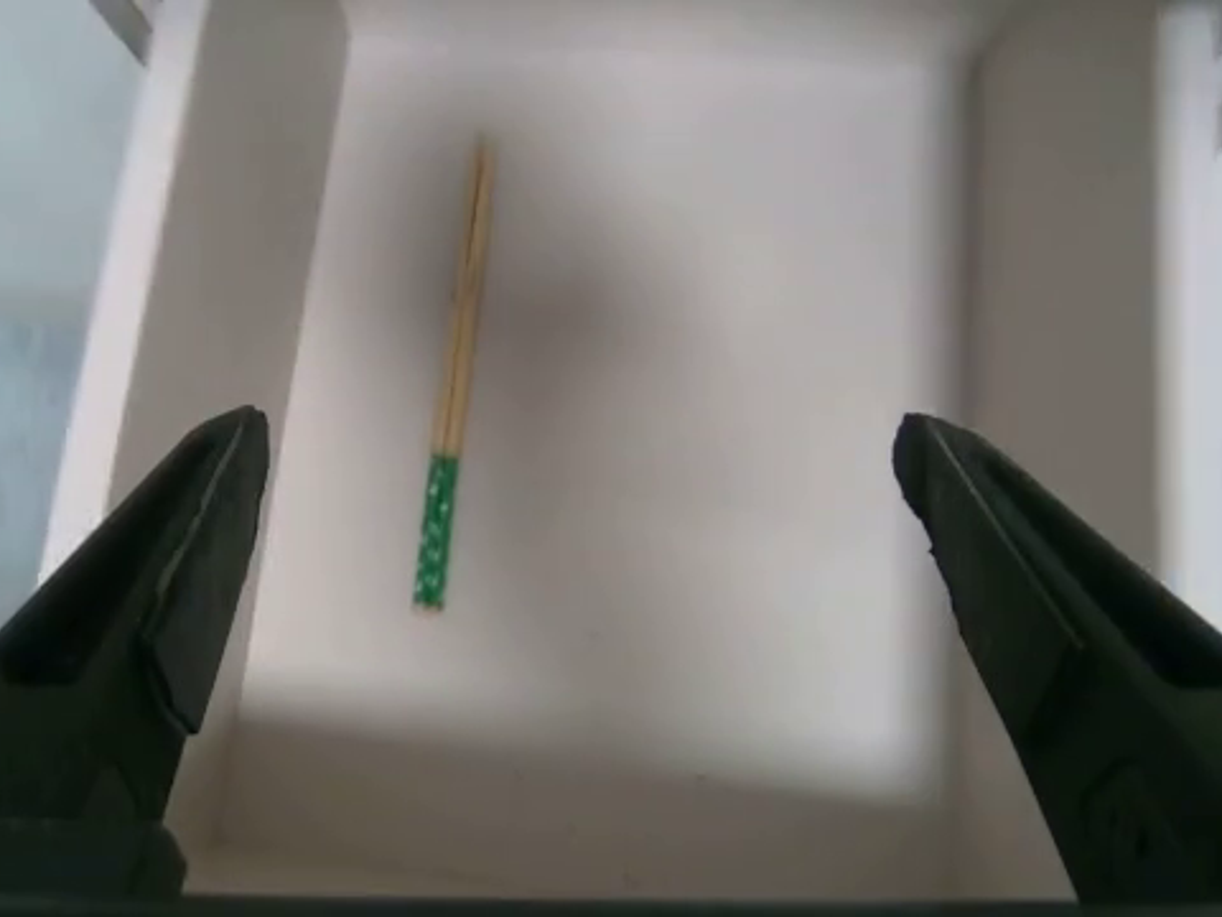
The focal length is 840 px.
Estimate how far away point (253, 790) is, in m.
0.390
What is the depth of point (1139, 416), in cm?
25.4
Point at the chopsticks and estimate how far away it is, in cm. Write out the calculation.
Pixel: (454, 383)
Endpoints: (426, 610), (485, 142)
Size in the image = √((485 − 426)² + (610 − 142)²) = 472 px
Real size ≈ 22.5 cm
Distance = focal length × real size / size in the image = 840 × 22.5 / 472 = 40.0 cm
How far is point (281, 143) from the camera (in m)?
0.354
